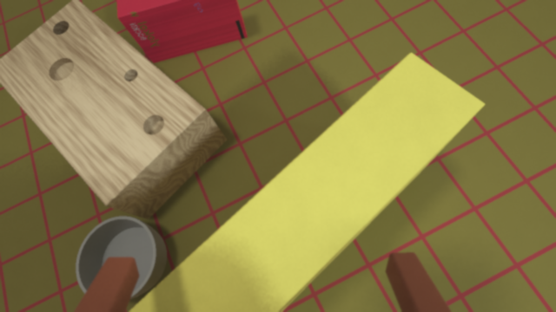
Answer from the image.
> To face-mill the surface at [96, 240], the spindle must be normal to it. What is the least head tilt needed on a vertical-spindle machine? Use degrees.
83°
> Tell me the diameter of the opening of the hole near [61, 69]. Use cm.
2 centimeters
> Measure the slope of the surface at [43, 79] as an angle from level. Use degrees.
0°
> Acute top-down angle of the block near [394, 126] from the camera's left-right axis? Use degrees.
43°
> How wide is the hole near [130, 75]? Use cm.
1 centimeter
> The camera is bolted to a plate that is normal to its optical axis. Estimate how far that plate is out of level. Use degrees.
21°
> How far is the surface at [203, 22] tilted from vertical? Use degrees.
0°
